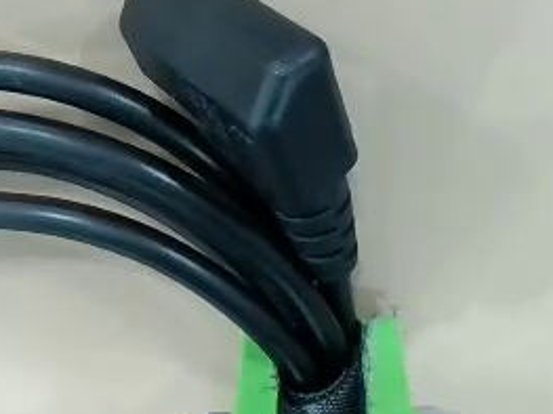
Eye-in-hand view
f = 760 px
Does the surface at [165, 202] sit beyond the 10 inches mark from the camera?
no
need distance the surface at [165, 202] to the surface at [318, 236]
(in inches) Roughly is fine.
It's about 1 inch.
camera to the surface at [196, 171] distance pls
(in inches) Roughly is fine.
I'd say 5 inches.
